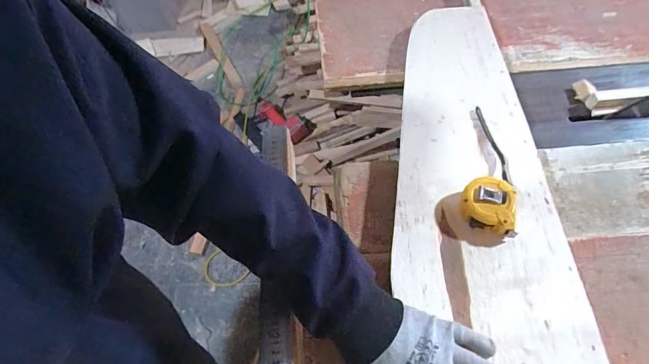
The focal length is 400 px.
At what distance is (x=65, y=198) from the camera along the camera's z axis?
0.231m

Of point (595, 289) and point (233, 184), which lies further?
point (595, 289)

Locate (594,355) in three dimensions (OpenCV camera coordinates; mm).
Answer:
(287, 185, 422)

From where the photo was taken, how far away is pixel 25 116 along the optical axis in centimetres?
20.2

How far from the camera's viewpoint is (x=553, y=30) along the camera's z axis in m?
0.733

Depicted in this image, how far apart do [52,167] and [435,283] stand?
403 millimetres

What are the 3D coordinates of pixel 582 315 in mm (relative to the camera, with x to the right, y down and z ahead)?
(288, 149, 443)

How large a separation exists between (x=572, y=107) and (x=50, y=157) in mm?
705

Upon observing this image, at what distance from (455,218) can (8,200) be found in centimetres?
44.2

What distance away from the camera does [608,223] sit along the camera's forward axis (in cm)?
53.7

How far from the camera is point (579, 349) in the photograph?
0.425 metres

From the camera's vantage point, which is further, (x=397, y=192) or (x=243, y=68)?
(x=243, y=68)

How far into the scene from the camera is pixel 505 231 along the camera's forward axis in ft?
1.565

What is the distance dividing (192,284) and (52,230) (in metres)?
1.278

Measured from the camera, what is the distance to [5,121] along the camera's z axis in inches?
7.73

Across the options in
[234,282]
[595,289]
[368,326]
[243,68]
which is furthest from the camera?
[243,68]

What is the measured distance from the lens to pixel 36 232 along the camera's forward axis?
0.725 ft

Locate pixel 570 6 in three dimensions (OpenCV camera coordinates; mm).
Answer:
(473, -337, 762)

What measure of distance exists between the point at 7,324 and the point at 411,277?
1.267 feet

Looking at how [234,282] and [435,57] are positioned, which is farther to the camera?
[234,282]

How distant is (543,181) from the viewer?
52.3 centimetres

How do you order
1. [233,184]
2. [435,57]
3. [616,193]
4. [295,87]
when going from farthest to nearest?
[295,87]
[435,57]
[616,193]
[233,184]

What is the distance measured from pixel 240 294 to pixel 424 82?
1.001 meters
